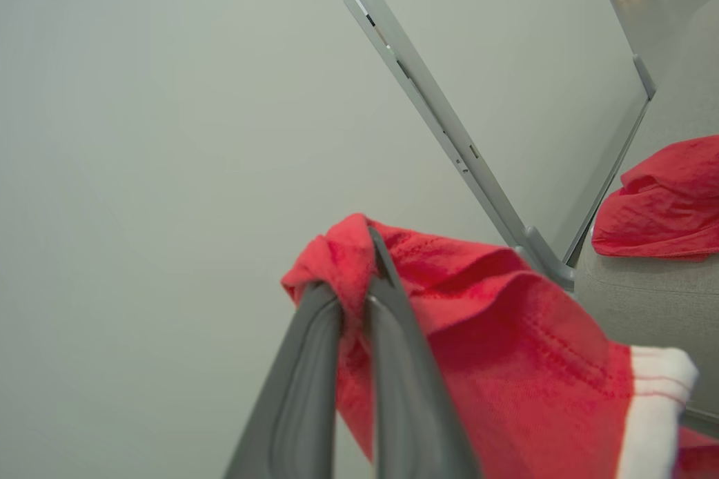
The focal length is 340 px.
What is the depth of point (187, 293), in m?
0.45
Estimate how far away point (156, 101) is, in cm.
43.7
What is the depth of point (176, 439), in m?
0.44
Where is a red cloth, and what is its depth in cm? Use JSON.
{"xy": [688, 197], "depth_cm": 37.2}
